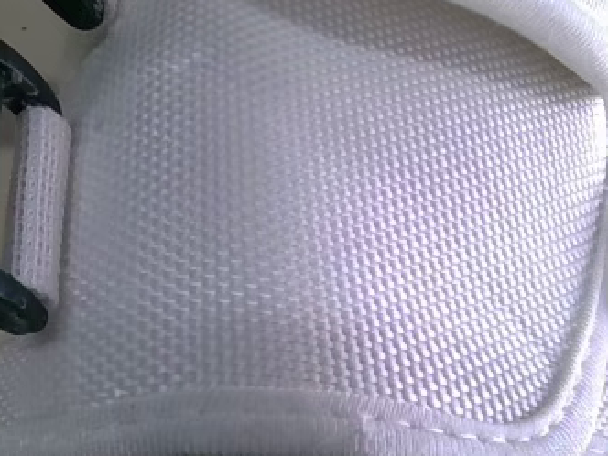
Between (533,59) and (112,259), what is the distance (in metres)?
0.063

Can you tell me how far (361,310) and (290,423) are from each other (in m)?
0.015

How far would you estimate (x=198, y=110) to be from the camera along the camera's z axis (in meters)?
0.086

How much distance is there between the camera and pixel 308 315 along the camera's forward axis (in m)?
0.072

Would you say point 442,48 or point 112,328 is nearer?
point 112,328

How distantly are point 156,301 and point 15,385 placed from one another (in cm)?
1.9

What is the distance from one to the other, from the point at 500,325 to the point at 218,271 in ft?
0.109

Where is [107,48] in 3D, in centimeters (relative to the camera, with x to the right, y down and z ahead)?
(-2.7, -2.4, 9.7)

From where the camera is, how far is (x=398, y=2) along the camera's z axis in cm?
9.6

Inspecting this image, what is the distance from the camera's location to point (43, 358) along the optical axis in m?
0.075

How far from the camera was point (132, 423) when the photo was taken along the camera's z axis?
6.6cm

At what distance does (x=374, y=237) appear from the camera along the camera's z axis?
0.267ft

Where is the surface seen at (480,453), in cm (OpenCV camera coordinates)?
(1.7, 2.2, 7.2)

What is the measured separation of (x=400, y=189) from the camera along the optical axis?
3.43 inches

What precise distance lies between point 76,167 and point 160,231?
0.056 ft

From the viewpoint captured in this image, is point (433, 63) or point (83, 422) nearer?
point (83, 422)

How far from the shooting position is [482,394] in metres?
0.077

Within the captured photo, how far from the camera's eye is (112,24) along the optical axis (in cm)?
10.1

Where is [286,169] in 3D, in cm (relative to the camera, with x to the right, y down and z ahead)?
(-0.2, -0.6, 8.1)

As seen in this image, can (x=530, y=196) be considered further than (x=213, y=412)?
Yes

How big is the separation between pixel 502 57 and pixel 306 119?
0.031 m
